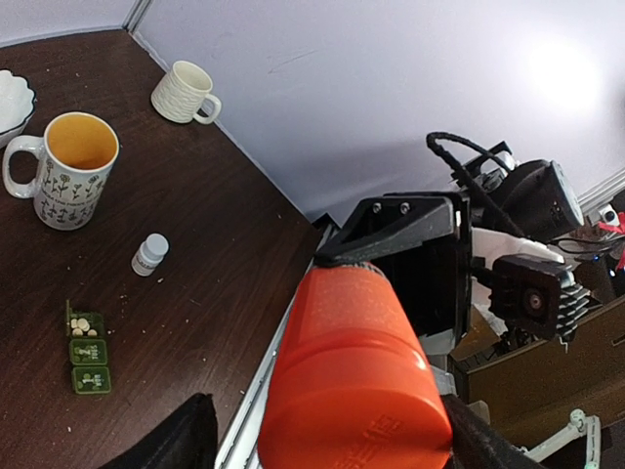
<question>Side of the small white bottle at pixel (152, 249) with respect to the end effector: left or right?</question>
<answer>left</answer>
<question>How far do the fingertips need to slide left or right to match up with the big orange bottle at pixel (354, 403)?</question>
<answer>0.7cm to the right</answer>
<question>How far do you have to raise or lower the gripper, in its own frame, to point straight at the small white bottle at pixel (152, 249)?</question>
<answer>6.3cm down</answer>
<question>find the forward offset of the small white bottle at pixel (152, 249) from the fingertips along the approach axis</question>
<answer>25.1cm</answer>
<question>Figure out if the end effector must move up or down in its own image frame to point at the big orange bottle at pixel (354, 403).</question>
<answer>up</answer>
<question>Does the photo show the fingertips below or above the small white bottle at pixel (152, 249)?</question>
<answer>below</answer>
